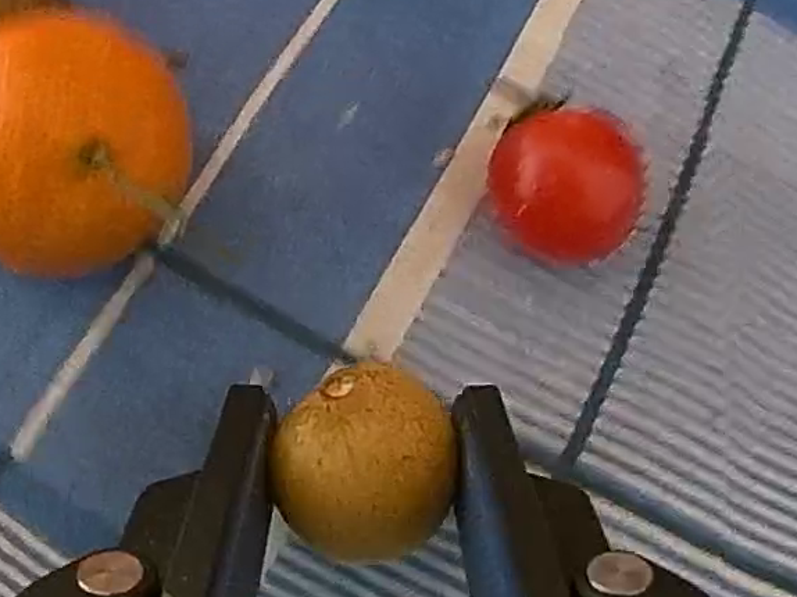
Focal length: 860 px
Slicing the image top to bottom at a point between the small orange located at <59, 131> and the red tomato located at <568, 168>, would the red tomato located at <568, 168> be in the left or right half?
a: left
b: right
-> b: right
In the camera's view, which way would the red tomato located at <568, 168> need to slide to line up with the small orange located at <59, 131>: left or right?
a: right
b: left
-> b: left
Reading the photo as a north-up map, which of the small yellow-green fruit located at <367, 450> or the red tomato located at <568, 168> would you reach first when walking in from its northern edge?
a: the red tomato
b: the small yellow-green fruit
-> a: the red tomato
